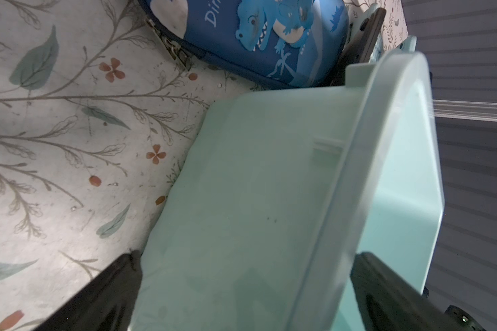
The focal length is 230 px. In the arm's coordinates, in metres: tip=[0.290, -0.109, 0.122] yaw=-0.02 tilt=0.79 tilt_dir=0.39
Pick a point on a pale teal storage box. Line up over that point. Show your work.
Pale teal storage box: at (338, 197)
Where the gripper would land: (243, 264)
Error right in the image ≈ 0.012 m
Error up in the image ≈ 0.035 m
Image right, in the arm's axes = (cos(yaw), sin(yaw)) = (cos(-0.02), sin(-0.02)) = (1.000, -0.020)
Image up, in the arm's axes = (-sin(yaw), cos(yaw)) = (0.020, 1.000)
Move = error right · image right + error up · image up = 0.012 · (1.000, -0.020) + 0.035 · (0.020, 1.000) = (0.013, 0.035) m
Goal = tip + move = (0.290, -0.109) + (0.013, 0.035) = (0.303, -0.074) m
Distance to move = √(0.013² + 0.035²) = 0.037 m
Lined up already (within 0.02 m)? 0.037 ≥ 0.02, so no
